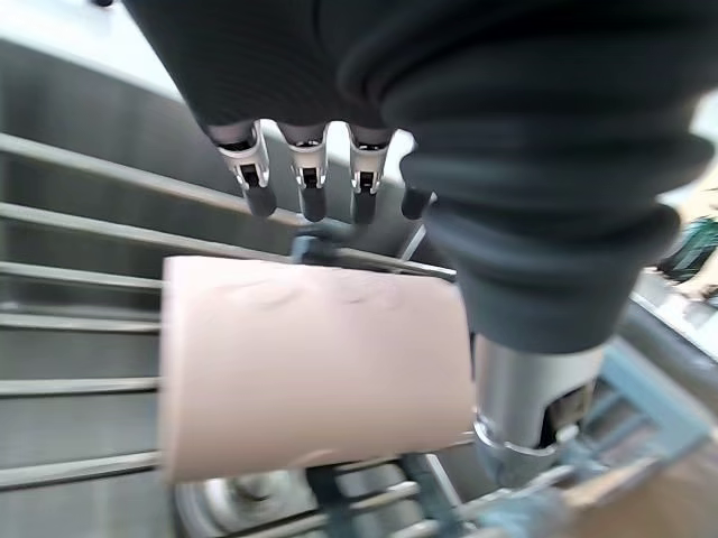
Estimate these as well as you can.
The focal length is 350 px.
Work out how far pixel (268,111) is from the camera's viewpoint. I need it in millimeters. The camera is 88 mm from pixel (268,111).
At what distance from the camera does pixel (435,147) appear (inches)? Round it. It's about 2 in away.
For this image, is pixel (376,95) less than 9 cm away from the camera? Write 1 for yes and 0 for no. 1
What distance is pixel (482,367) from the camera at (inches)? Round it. 3 in, roughly.
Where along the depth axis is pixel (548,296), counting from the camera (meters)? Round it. About 0.06 m.
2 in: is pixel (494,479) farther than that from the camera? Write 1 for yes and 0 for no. 1
